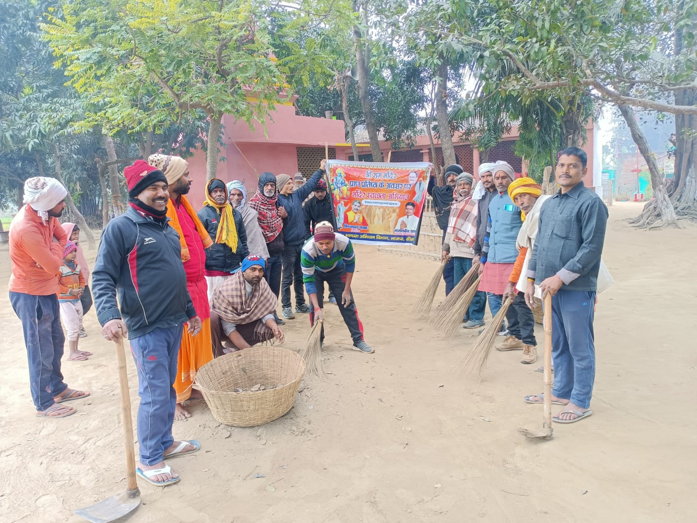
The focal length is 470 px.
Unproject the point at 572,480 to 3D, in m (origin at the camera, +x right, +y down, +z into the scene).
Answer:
(1.11, 1.09, 2.32)

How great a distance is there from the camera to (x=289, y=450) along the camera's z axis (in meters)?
2.76

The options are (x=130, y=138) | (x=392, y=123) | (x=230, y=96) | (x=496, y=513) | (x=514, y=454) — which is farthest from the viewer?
(x=392, y=123)

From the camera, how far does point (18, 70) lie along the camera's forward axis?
1230cm

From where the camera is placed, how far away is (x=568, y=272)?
2.69 meters

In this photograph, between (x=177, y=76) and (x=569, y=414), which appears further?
(x=177, y=76)

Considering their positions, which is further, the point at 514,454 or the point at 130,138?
the point at 130,138

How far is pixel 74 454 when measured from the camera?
281cm

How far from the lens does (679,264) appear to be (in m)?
7.46

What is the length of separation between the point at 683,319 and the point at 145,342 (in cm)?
502

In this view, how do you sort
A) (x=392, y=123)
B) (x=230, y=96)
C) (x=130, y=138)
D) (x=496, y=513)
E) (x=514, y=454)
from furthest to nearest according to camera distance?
(x=392, y=123)
(x=130, y=138)
(x=230, y=96)
(x=514, y=454)
(x=496, y=513)

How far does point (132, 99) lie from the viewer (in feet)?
22.5

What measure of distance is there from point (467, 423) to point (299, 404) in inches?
44.6

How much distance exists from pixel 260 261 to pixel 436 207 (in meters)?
2.77

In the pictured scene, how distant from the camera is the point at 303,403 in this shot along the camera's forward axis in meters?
3.28

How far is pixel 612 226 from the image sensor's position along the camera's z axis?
45.1ft

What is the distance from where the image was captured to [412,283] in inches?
288

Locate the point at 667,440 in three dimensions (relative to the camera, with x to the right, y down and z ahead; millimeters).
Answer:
(1781, 998, 2602)

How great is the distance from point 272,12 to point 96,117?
10.1ft

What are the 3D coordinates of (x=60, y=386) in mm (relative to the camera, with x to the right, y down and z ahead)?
(-2163, 940, 3498)

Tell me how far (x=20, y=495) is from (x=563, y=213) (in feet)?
11.2

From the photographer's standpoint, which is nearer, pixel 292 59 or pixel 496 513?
pixel 496 513

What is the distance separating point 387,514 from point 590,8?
3.88 meters
